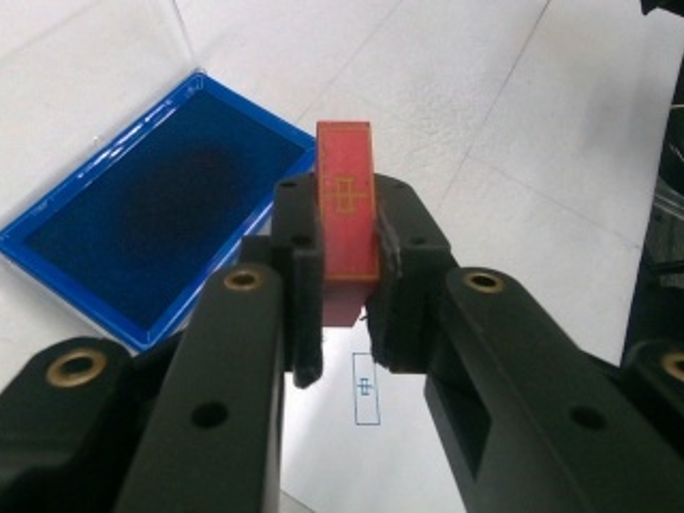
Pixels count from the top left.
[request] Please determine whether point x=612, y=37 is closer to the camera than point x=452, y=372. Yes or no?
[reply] No.
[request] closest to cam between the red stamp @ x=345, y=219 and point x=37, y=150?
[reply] The red stamp @ x=345, y=219.
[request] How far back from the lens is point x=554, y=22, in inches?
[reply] Roughly 14.2 inches.
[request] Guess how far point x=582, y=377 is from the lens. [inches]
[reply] Roughly 2.4 inches.
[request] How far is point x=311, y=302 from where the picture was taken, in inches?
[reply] Roughly 3.4 inches.
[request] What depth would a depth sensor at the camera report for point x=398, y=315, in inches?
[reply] Roughly 3.5 inches.
